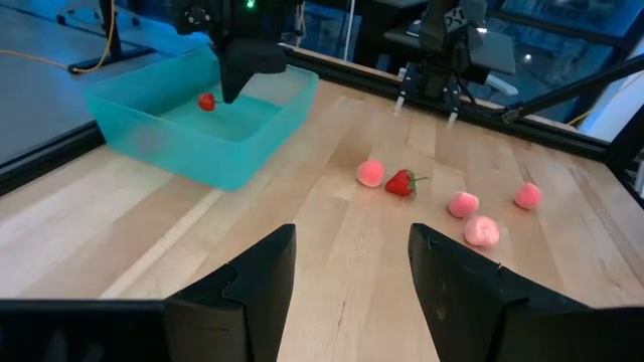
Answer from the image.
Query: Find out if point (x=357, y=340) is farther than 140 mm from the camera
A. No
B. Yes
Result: B
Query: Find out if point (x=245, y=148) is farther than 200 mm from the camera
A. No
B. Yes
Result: B
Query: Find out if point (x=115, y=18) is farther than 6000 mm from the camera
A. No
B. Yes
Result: A
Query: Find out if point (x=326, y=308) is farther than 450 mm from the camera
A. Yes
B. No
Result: B
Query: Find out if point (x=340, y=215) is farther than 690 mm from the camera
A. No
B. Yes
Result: A
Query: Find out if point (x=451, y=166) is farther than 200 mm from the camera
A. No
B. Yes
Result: B
